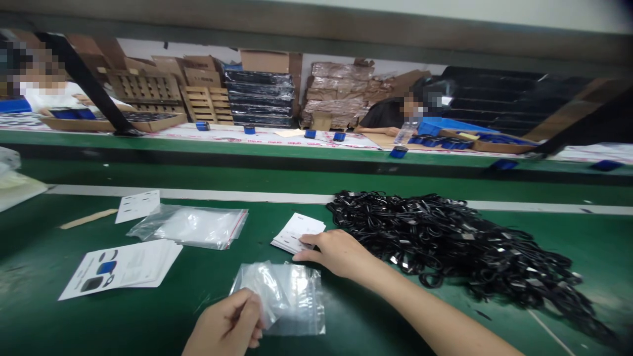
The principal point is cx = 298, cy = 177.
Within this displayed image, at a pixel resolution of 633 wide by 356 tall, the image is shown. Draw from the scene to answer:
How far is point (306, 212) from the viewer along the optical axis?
370 mm

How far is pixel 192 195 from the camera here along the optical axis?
1.299ft

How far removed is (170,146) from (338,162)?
2.352 ft

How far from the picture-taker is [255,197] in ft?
1.303

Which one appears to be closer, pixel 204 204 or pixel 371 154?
pixel 204 204

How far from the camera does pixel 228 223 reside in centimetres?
31.5

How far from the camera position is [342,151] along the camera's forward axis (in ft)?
2.364

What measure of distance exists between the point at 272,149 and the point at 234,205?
0.402 m

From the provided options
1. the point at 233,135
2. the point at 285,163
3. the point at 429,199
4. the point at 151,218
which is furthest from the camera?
the point at 233,135

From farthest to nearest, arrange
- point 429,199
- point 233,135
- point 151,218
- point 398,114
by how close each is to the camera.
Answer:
1. point 398,114
2. point 233,135
3. point 429,199
4. point 151,218

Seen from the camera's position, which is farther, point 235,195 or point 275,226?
point 235,195

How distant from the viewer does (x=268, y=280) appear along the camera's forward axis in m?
0.215

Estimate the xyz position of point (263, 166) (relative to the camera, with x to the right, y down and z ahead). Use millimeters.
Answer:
(-142, -61, 625)

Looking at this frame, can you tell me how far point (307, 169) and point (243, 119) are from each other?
263.9 centimetres

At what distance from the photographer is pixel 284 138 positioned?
81.2 cm

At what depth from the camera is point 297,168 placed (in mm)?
638

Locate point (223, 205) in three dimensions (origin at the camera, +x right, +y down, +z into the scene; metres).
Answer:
(-0.178, 0.088, 0.366)

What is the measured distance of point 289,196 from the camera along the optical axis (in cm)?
40.9

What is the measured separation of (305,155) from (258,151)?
202mm

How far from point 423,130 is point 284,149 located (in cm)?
124.1

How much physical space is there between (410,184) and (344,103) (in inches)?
120.62

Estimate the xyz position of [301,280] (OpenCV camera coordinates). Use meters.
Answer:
(0.004, 0.211, 0.239)

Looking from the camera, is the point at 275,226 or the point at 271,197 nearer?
the point at 275,226
